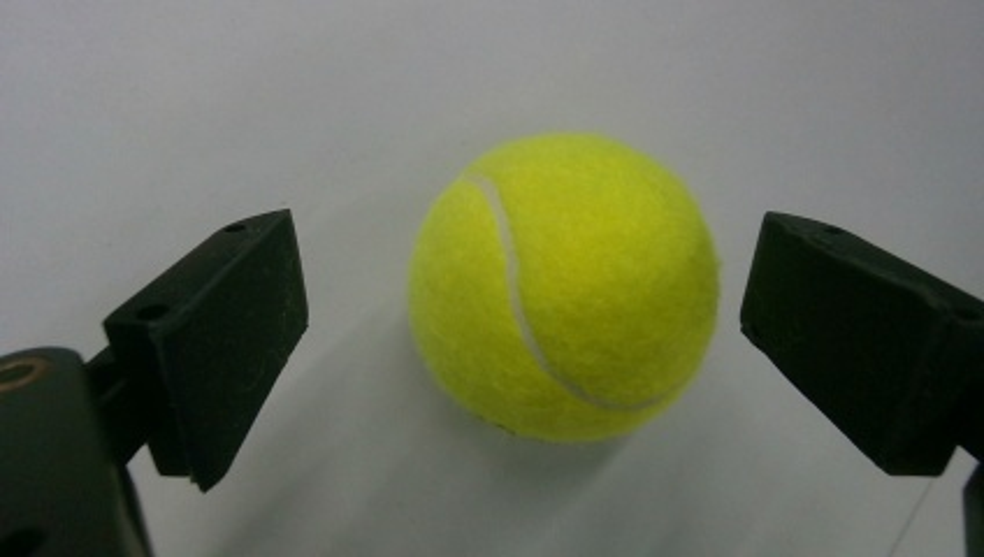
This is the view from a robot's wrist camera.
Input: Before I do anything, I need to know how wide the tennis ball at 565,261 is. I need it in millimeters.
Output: Close to 58mm.
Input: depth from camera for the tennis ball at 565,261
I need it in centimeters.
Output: I'd say 8.3cm.
